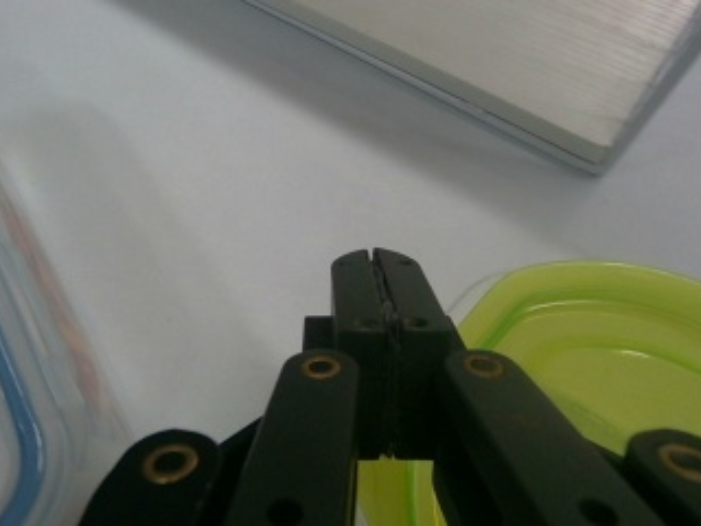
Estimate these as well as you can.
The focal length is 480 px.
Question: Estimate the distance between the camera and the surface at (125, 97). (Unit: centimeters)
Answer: 22.2

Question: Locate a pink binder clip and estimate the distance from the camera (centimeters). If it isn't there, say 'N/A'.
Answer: N/A

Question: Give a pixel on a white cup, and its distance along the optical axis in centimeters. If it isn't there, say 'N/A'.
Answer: N/A

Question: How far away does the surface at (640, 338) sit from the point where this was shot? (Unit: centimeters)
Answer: 16.0

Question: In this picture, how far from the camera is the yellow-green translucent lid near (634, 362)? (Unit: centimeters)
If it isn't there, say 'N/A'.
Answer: 15.7

